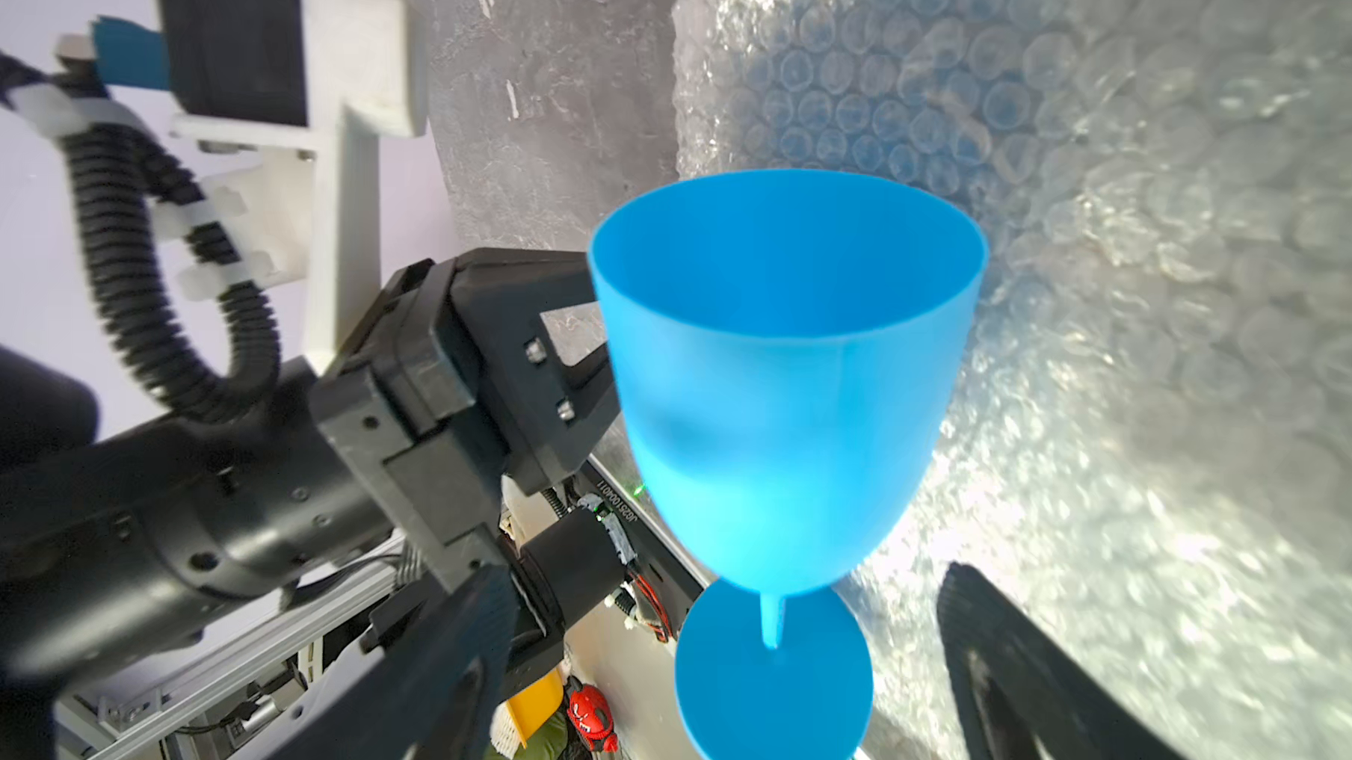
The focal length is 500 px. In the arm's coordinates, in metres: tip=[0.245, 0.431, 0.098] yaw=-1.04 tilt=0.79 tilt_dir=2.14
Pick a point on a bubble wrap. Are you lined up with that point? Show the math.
Bubble wrap: at (1138, 60)
Where the gripper would land, going straight down: (768, 555)
Error right in the image: about 0.024 m
Error up in the image: about 0.084 m
Image right, in the arm's axes = (cos(yaw), sin(yaw)) = (cos(-1.04), sin(-1.04)) = (0.506, -0.862)
Image up, in the arm's axes = (-sin(yaw), cos(yaw)) = (0.862, 0.506)
Move = error right * image right + error up * image up = 0.024 * (0.506, -0.862) + 0.084 * (0.862, 0.506) = (0.085, 0.022) m
New position = tip + move = (0.245, 0.431) + (0.085, 0.022) = (0.330, 0.453) m
Distance to move = sqrt(0.085^2 + 0.022^2) = 0.088 m
Lined up (within 0.02 m)? 0.088 >= 0.02, so no
